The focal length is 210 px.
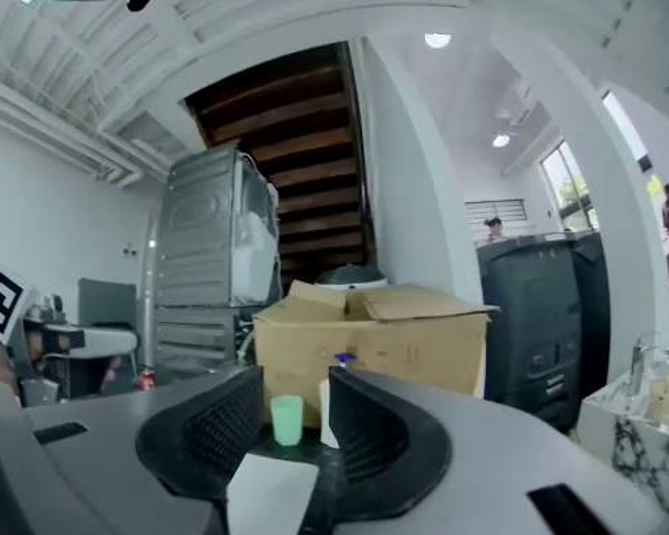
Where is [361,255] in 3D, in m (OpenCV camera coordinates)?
(0.322, -0.146, 2.490)

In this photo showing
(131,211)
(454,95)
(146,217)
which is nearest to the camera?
(131,211)

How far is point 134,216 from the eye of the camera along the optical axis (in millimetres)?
1718

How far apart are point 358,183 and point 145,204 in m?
2.535

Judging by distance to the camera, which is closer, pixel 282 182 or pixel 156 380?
pixel 156 380

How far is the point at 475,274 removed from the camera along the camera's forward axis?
0.636 metres

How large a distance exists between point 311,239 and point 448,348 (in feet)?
6.819

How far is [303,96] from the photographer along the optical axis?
1328 mm

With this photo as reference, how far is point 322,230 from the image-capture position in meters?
2.177

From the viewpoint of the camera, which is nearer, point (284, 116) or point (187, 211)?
point (187, 211)

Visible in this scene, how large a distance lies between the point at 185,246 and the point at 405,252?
3.857ft

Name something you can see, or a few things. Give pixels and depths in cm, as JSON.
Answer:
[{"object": "distant green cup", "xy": [287, 418], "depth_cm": 36.4}]

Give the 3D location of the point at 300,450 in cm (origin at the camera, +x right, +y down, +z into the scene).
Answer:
(-5.5, 37.7, 34.5)

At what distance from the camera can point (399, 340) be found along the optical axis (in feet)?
1.330

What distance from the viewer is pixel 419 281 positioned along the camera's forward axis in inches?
39.40

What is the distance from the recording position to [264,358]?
0.460 meters

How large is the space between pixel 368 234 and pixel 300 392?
2.016 m

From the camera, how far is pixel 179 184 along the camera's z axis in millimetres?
875
